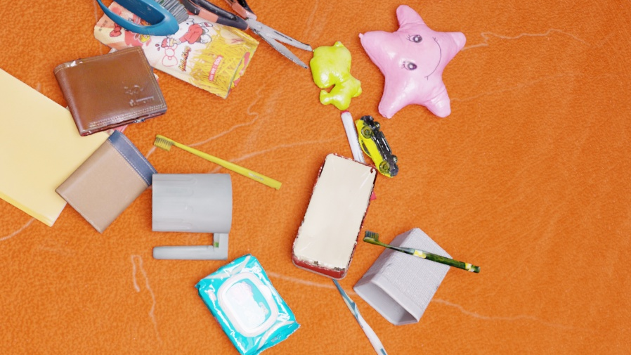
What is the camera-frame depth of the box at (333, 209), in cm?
92.4
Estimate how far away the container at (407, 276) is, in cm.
94.7
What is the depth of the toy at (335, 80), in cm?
100.1
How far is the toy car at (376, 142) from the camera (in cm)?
99.4
